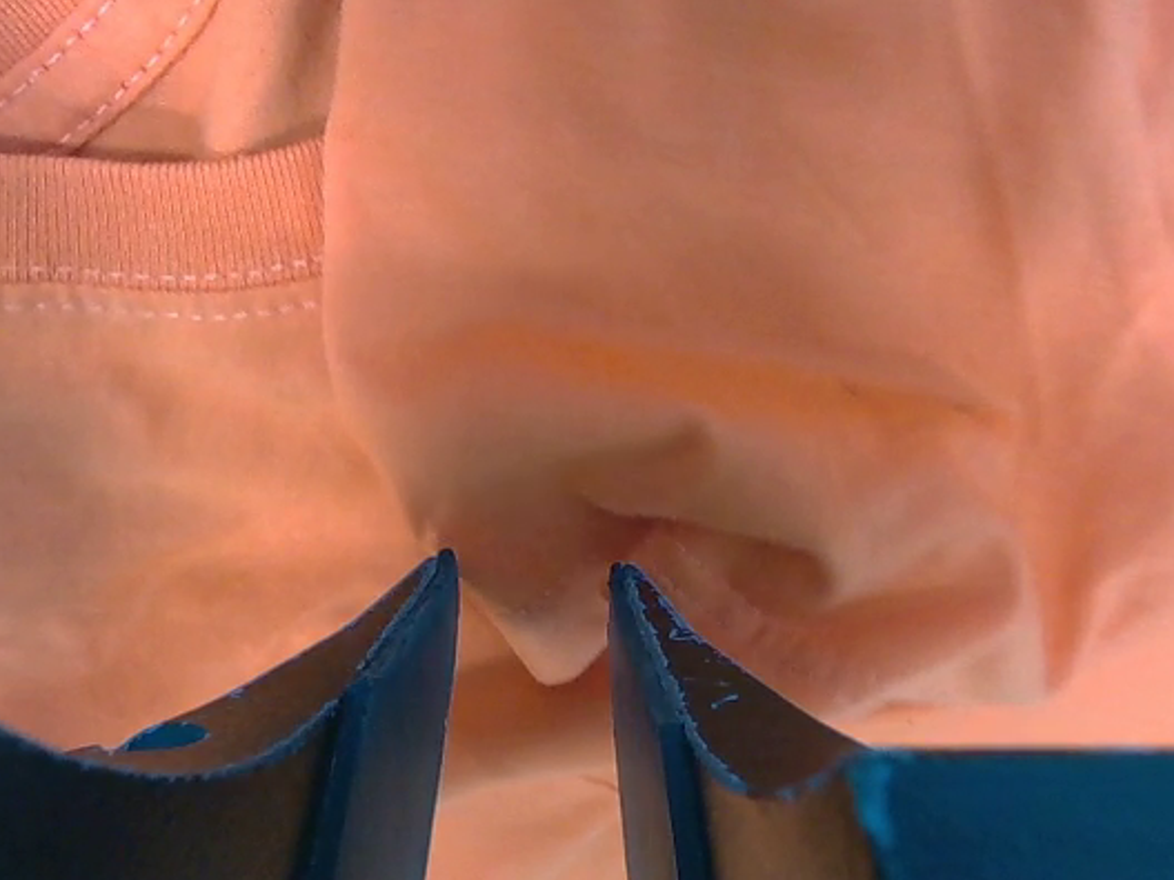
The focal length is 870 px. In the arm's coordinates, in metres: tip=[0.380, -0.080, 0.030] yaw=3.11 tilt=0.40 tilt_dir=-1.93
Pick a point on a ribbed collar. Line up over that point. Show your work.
Ribbed collar: at (81, 216)
Going straight down, the gripper lands at: (528, 560)
Gap right in the picture ≈ -0.065 m
Gap up in the picture ≈ 0.060 m
Picture right, in the arm's axes = (cos(yaw), sin(yaw)) = (cos(3.11), sin(3.11)) = (-1.000, 0.032)
Picture up, in the arm's axes = (-sin(yaw), cos(yaw)) = (-0.032, -1.000)
Move = gap right × picture right + gap up × picture up = -0.065 × (-1.000, 0.032) + 0.060 × (-0.032, -1.000) = (0.063, -0.062) m
Target = tip + move = (0.380, -0.080) + (0.063, -0.062) = (0.443, -0.142) m
Distance to move = √(0.063² + (-0.062)²) = 0.088 m
Lined up already (within 0.02 m)? 0.088 ≥ 0.02, so no
